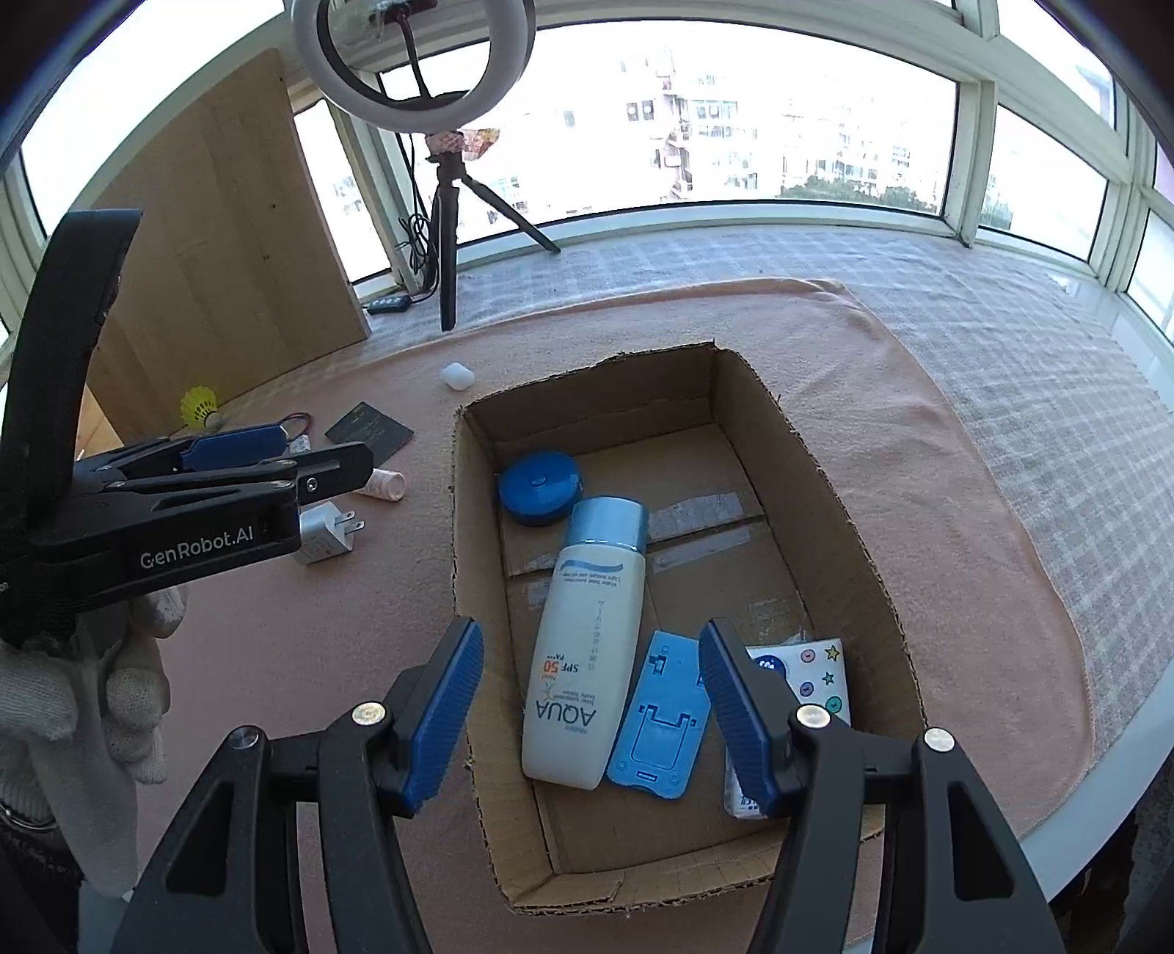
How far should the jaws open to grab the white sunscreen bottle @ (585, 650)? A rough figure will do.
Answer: about 5cm
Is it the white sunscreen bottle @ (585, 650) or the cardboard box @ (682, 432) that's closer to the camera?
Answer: the white sunscreen bottle
